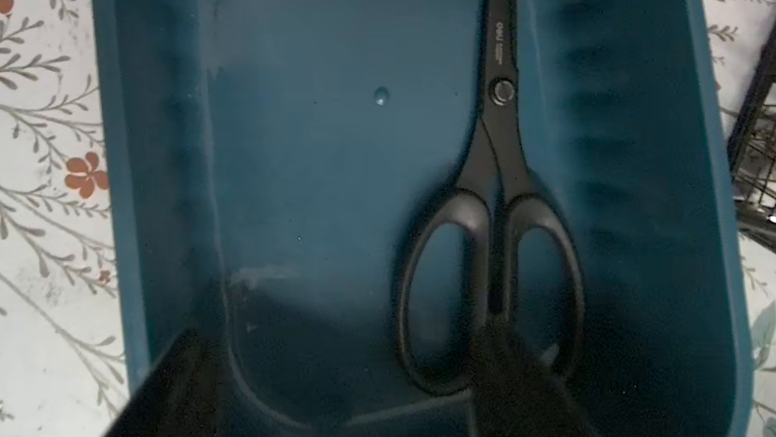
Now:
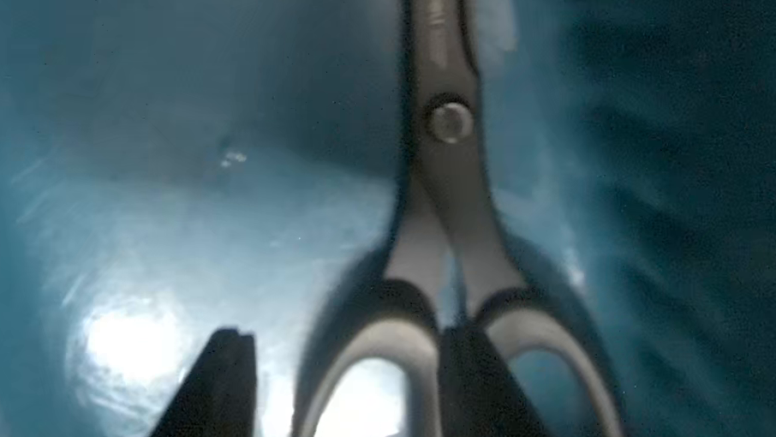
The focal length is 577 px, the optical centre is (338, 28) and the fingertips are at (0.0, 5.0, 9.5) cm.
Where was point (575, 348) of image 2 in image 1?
[558, 226]
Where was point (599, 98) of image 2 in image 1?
[576, 90]
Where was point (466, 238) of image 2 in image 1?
[505, 163]
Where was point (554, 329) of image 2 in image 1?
[549, 213]
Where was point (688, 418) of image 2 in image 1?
[616, 256]
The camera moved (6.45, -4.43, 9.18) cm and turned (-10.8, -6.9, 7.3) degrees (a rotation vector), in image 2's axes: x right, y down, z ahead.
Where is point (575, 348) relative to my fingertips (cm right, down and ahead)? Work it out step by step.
In image 1: (558, 226)
Lens distortion: small
With the camera's turn undone = (558, 226) rotated by (10.8, 6.9, -7.3) degrees = (648, 84)
Disparity in y = 84 - 348 = -264 px
Pixels from centre = 84 - 28 = 56 px
Depth = (focal length * move down - pixels from centre * move ahead) / disparity = (577 * (-4.43) - 56 * 9.18) / (-264) = (-2556.11 - 514.08) / (-264) = -3070.19 / (-264) = 11.6 cm
Right of the camera ~ 4.8 cm
Down from the camera ~ 6.0 cm
Offset = (right, down, depth) - fingertips = (4.8, 6.0, 11.6) - (0.0, 5.0, 9.5) = (4.8, 1.0, 2.1) cm
Between the fingers? no
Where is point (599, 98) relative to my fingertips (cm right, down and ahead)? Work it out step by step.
In image 1: (576, 90)
Lens distortion: small
With the camera's turn undone = (576, 90) rotated by (10.8, 6.9, -7.3) degrees = (662, -56)
Disparity in y = -56 - 98 = -154 px
Pixels from centre = -56 - 28 = -84 px
Depth = (focal length * move down - pixels from centre * move ahead) / disparity = (577 * (-4.43) - (-84) * 9.18) / (-154) = (-2556.11 - (-771.12)) / (-154) = -1784.99 / (-154) = 11.6 cm
Right of the camera = (x - centre x) * depth / focal length = (599 - 338) * 11.6 / 577 = 5.2 cm
Down from the camera = (y - centre y) * depth / focal length = (98 - 28) * 11.6 / 577 = 1.4 cm
Offset = (right, down, depth) - fingertips = (5.2, 1.4, 11.6) - (0.0, 5.0, 9.5) = (5.2, -3.6, 2.1) cm
Between the fingers? no
